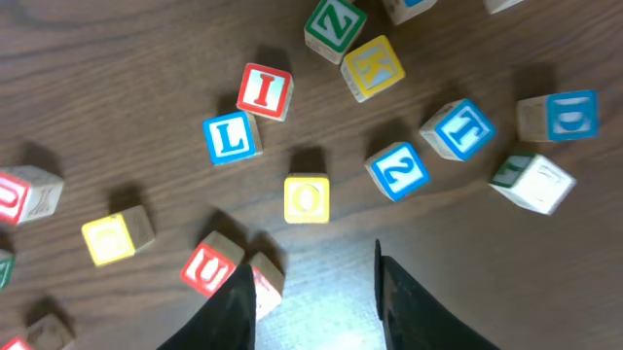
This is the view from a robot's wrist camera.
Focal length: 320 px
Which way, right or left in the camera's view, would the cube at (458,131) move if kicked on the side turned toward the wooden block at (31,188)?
Right
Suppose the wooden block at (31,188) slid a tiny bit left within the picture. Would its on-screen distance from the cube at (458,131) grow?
Yes
